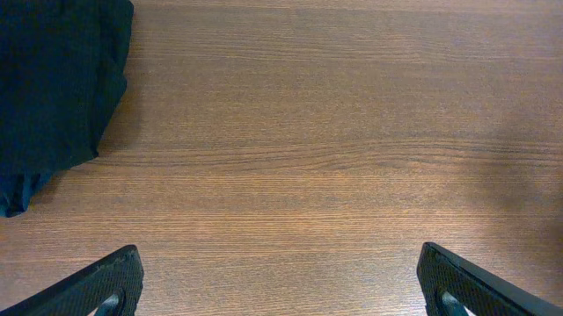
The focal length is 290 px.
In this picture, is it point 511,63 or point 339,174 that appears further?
point 511,63

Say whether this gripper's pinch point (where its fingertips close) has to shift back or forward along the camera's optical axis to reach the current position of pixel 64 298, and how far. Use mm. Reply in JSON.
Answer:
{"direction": "back", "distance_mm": 32}

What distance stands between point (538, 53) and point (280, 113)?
17.13 inches

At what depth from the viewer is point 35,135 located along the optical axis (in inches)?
11.87

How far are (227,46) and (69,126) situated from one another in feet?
0.751

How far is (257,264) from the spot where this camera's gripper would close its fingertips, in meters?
0.238

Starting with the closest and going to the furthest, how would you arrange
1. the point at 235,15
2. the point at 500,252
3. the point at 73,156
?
1. the point at 73,156
2. the point at 500,252
3. the point at 235,15

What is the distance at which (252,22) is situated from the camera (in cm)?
44.1

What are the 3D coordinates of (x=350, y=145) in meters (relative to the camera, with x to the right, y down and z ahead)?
(0.089, -0.018, 0.377)

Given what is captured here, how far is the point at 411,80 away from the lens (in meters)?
0.421

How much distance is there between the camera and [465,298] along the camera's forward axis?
72 mm

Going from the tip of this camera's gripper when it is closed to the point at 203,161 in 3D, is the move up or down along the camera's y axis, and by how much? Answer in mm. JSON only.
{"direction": "up", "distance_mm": 30}

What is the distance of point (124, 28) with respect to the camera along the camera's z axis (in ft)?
1.335

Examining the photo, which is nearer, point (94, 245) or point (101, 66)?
point (94, 245)

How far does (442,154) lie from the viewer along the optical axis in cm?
38.0

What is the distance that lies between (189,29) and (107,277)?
0.429 metres

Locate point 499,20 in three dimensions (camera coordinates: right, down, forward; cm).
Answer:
(36.5, -23.4, 47.7)

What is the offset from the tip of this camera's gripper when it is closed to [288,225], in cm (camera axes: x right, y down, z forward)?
(0.8, 4.4, 23.9)

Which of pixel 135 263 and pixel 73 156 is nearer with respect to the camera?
pixel 135 263

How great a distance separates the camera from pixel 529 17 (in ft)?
1.586

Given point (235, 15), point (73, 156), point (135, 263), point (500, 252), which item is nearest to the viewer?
point (135, 263)

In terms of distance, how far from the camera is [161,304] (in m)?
0.297

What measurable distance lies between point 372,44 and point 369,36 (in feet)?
0.052

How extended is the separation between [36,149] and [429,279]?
0.375m

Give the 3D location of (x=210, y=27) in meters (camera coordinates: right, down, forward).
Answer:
(-0.110, -0.200, 0.432)

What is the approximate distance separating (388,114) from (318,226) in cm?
18.7

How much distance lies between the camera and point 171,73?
1.310 ft
